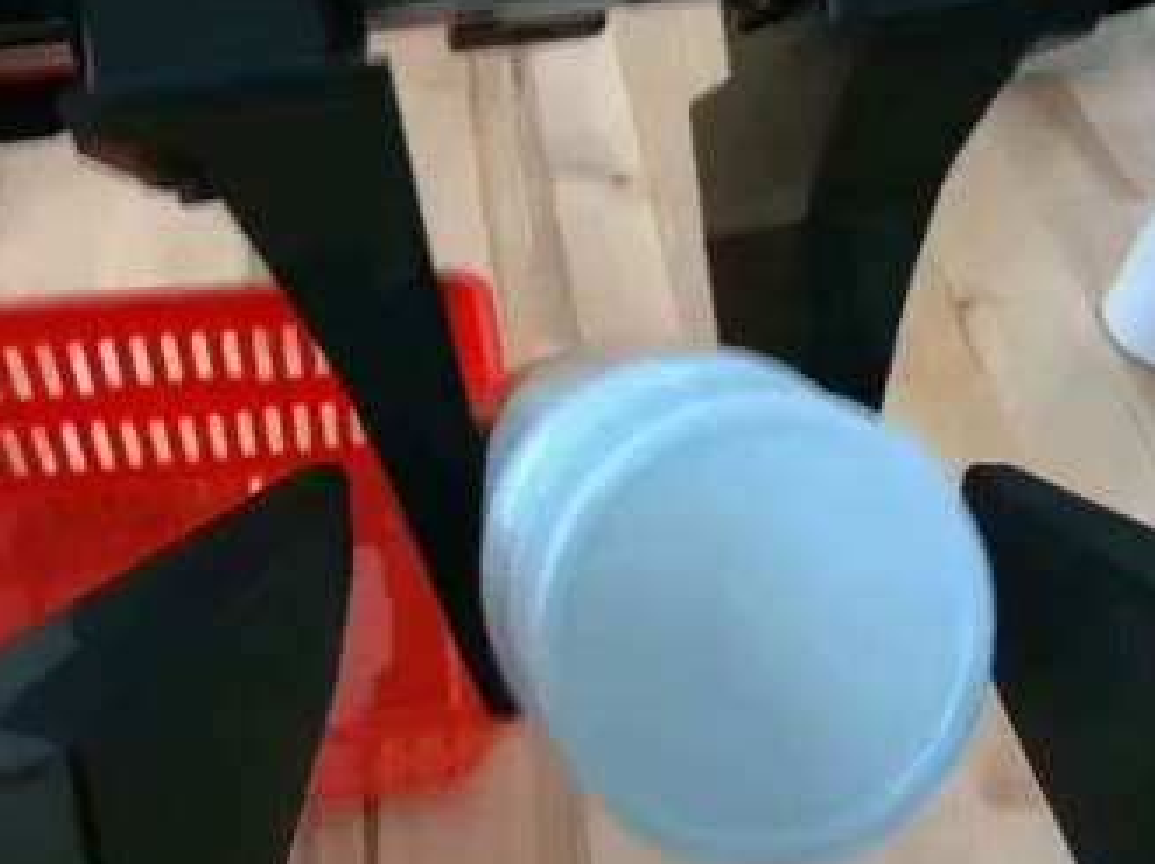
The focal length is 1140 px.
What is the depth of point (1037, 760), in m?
0.093
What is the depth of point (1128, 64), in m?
0.480
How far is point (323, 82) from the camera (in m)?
0.103
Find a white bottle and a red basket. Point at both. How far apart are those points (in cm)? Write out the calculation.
White bottle: pixel (733, 571), depth: about 8.5 cm
Red basket: pixel (8, 442), depth: about 27.8 cm
Gap in the image plane: about 14.9 cm
Depth gap = 27.8 - 8.5 = 19.3 cm
Total distance = sqrt(gap in the image plane^2 + depth gap^2) = sqrt(14.9^2 + 19.3^2) = 24.4 cm
